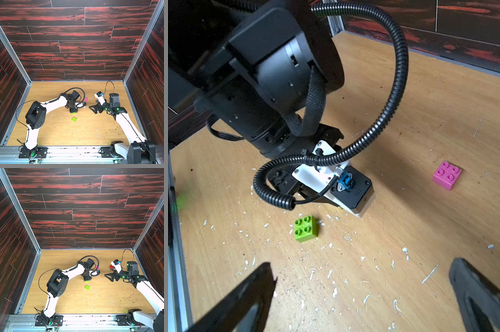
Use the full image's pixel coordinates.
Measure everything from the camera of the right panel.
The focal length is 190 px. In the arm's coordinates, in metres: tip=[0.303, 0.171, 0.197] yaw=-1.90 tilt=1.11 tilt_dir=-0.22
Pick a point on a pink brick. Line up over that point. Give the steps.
Pink brick: at (446, 174)
Spot straight below the gripper: (389, 295)
Error right in the image ≈ 0.104 m
Error up in the image ≈ 0.148 m
Image right, in the arm's axes = (cos(yaw), sin(yaw)) = (cos(-1.90), sin(-1.90)) = (-0.323, -0.946)
Image up, in the arm's axes = (-sin(yaw), cos(yaw)) = (0.946, -0.323)
Move = error right × image right + error up × image up = 0.104 × (-0.323, -0.946) + 0.148 × (0.946, -0.323) = (0.106, -0.146) m
Target = tip + move = (0.303, 0.171) + (0.106, -0.146) = (0.409, 0.025) m
Length of the move = √(0.106² + (-0.146)²) = 0.180 m
Lined up before the move (within 0.02 m)? 0.180 ≥ 0.02, so no
